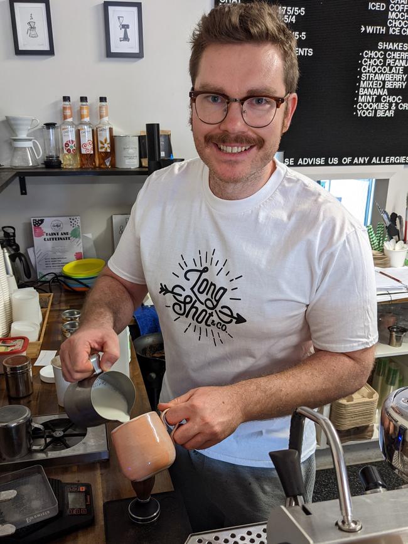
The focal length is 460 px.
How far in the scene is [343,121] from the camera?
2.38 metres

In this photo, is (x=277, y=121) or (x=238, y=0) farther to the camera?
(x=238, y=0)

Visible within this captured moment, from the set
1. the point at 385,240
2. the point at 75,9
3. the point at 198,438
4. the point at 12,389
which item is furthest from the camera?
the point at 385,240

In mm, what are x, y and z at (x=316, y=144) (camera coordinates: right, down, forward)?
(581, -657, 2391)

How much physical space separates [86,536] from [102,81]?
1836mm

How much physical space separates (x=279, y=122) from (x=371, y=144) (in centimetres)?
152

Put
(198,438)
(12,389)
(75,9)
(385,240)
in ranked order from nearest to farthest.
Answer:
(198,438)
(12,389)
(75,9)
(385,240)

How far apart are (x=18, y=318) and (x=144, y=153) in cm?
92

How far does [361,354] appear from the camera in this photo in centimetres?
110

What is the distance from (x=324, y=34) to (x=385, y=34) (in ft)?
1.06

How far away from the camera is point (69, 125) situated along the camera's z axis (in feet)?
6.72

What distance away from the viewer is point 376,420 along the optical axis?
249cm

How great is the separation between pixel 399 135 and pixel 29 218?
196 cm

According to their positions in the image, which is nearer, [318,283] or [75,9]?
[318,283]

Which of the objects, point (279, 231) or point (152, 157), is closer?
point (279, 231)

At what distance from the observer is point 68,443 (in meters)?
1.17

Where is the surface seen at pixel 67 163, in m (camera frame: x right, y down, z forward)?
(-0.62, -0.49, 2.10)

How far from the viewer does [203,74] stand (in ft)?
3.73

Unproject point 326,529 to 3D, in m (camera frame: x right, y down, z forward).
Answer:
(0.13, 0.26, 0.48)

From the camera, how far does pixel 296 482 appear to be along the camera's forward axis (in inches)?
22.5

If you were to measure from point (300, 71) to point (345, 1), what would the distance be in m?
0.36

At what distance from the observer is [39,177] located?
220cm

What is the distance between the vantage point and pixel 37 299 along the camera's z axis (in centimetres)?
180
